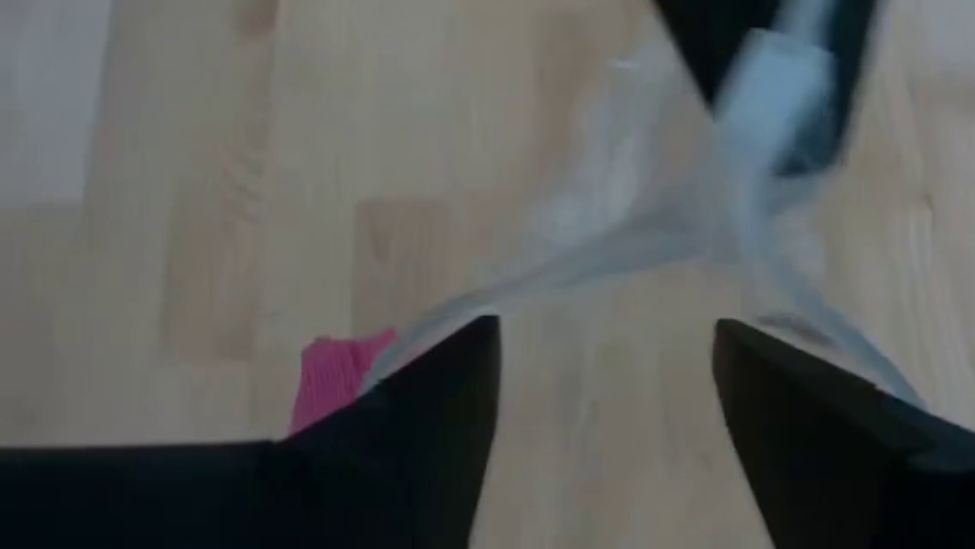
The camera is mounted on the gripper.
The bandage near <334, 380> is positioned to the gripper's left.
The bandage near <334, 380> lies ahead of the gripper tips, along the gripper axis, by 10.2 centimeters.
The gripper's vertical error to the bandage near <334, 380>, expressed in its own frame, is 8.0 centimeters down.
